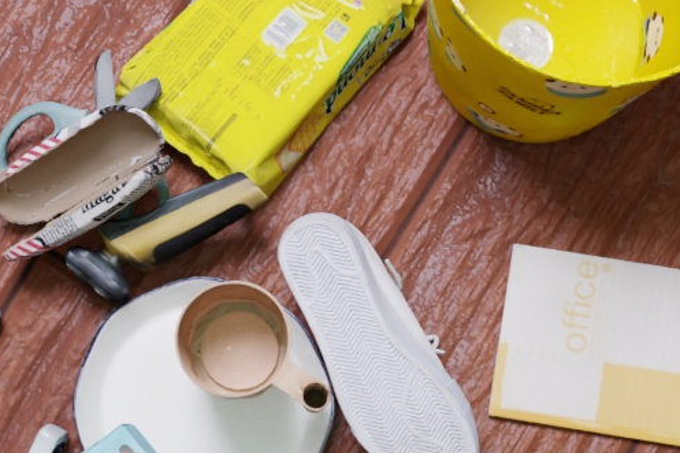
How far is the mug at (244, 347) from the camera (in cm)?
94.1
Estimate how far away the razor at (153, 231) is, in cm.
98.8
